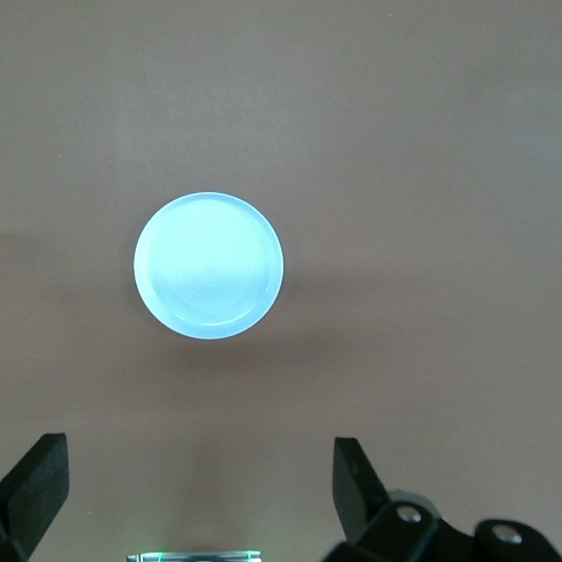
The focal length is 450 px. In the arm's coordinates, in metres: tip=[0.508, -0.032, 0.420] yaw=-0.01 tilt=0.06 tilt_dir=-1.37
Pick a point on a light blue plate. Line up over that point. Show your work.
Light blue plate: at (210, 260)
Spot straight below the gripper: (218, 273)
Error right in the image ≈ -0.011 m
Error up in the image ≈ 0.016 m
Image right, in the arm's axes = (cos(yaw), sin(yaw)) = (cos(-0.01), sin(-0.01)) = (1.000, -0.010)
Image up, in the arm's axes = (-sin(yaw), cos(yaw)) = (0.010, 1.000)
Move = error right × image right + error up × image up = -0.011 × (1.000, -0.010) + 0.016 × (0.010, 1.000) = (-0.011, 0.016) m
New position = tip + move = (0.508, -0.032) + (-0.011, 0.016) = (0.497, -0.016) m
Length of the move = √((-0.011)² + 0.016²) = 0.019 m
Lined up to begin with (within 0.02 m)? 0.019 < 0.02, so yes
